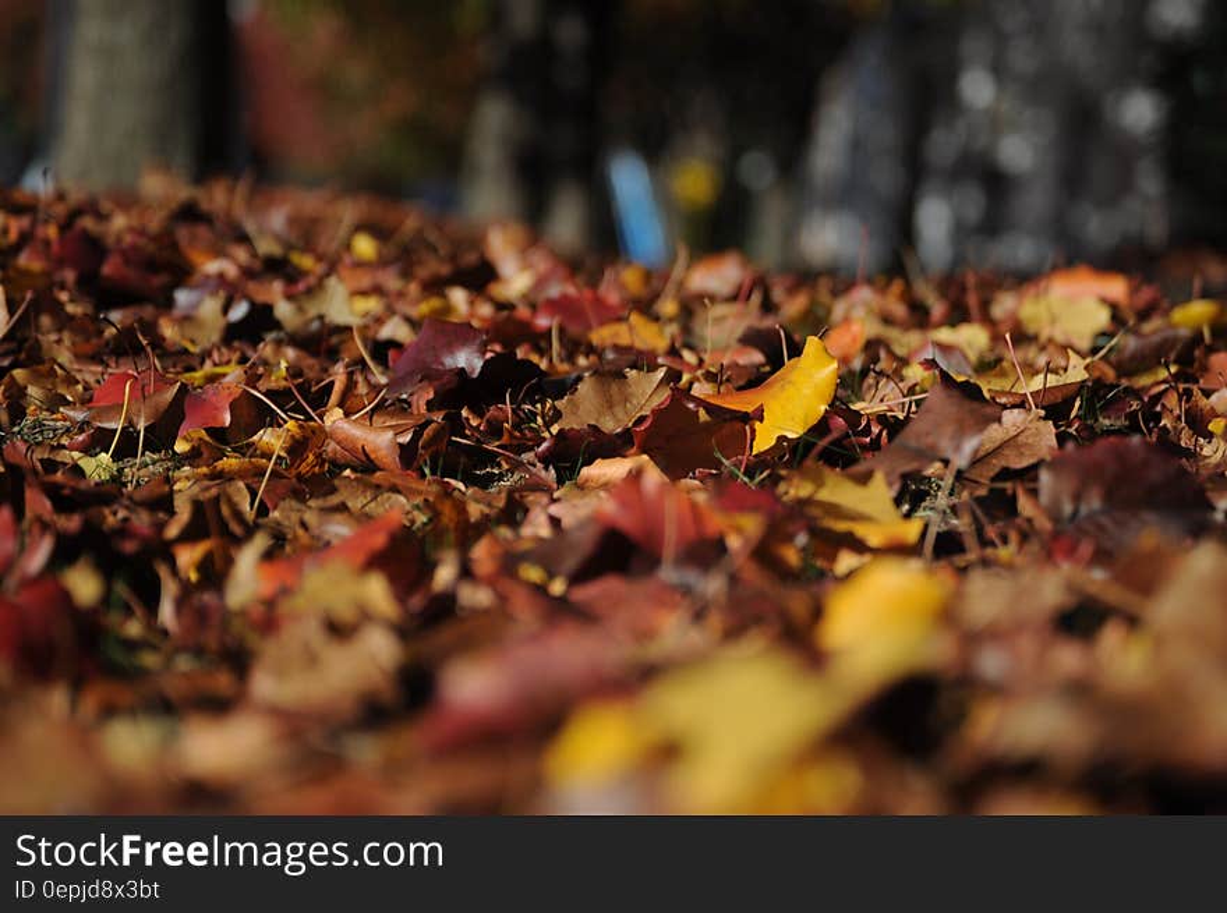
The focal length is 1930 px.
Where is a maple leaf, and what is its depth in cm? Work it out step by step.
Location: (788, 396)
Edges: (755, 423), (837, 363)
Size in the image = √((837 - 755)² + (423 - 363)²) = 102 px
Actual size ≈ 6.6 cm
Depth = focal length × actual size / size in the image = 1930 × 6.6 / 102 = 124.9 cm
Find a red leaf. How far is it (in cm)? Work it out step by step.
Location: (657, 516)
Edges: (608, 498), (718, 537)
Size in the image = √((718 - 608)² + (537 - 498)²) = 117 px
Actual size ≈ 6.3 cm
Depth = focal length × actual size / size in the image = 1930 × 6.3 / 117 = 103.9 cm
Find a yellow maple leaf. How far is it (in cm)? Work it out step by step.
Location: (735, 724)
Edges: (667, 771), (821, 680)
Size in the image = √((821 - 667)² + (771 - 680)²) = 179 px
Actual size ≈ 7.5 cm
Depth = focal length × actual size / size in the image = 1930 × 7.5 / 179 = 80.9 cm
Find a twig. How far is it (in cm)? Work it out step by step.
Location: (939, 510)
Edges: (925, 559), (953, 460)
Size in the image = √((953 - 925)² + (559 - 460)²) = 103 px
Actual size ≈ 6.1 cm
Depth = focal length × actual size / size in the image = 1930 × 6.1 / 103 = 114.3 cm
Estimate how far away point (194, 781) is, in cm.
85.4
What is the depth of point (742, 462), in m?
1.25
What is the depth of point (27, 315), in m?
1.52
